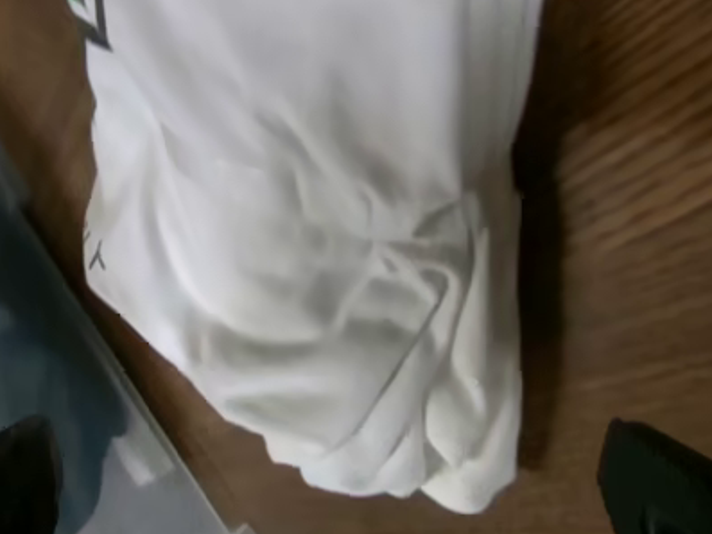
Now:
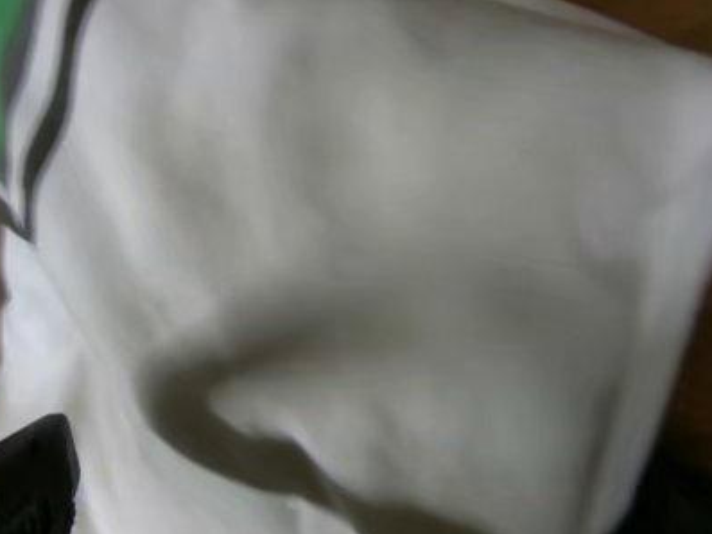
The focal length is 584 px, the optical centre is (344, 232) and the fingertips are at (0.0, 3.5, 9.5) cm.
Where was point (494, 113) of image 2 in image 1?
out of view
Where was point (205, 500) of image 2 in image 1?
[240, 197]
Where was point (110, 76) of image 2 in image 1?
out of view
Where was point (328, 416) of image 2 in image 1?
[301, 87]
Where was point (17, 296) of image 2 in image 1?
[100, 100]
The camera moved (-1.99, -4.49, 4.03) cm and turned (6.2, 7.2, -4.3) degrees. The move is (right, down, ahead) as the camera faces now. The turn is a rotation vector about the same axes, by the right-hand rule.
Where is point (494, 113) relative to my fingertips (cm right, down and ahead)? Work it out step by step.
In image 1: out of view, so can't triangulate
Depth ≈ 7.5 cm
Right of the camera = (x − centre x) × depth / focal length = (494 − 344) × 7.5 / 584 = 1.9 cm
Down from the camera = (y − centre y) × depth / focal length = (113 − 232) × 7.5 / 584 = -1.5 cm
Offset = (right, down, depth) − fingertips = (1.9, -1.5, 7.5) − (0.0, 3.5, 9.5) = (1.9, -5.0, -2.0) cm
Would closing now pinch that exact spot? no
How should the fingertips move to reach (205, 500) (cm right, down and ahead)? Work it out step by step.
In image 1: (240, 197)
Lens distortion: small
Corrected for the turn = (240, 197) rotated by (-6.2, -7.2, 4.3) degrees = (163, 249)
Shift in y = 249 − 500 = -251 px
Pixels from centre = 249 − 232 = 17 px
Depth = (focal length × move down − pixels from centre × move ahead) / shift = (584 × (-4.49) − 17 × 4.03) / (-251) = (-2622.16 − 68.51) / (-251) = -2690.67 / (-251) = 10.7 cm
Right of the camera = (x − centre x) × depth / focal length = (205 − 344) × 10.7 / 584 = -2.5 cm
Down from the camera = (y − centre y) × depth / focal length = (500 − 232) × 10.7 / 584 = 4.9 cm
Offset = (right, down, depth) − fingertips = (-2.5, 4.9, 10.7) − (0.0, 3.5, 9.5) = (-2.5, 1.4, 1.2) cm
Would closing now pinch that exact spot? no
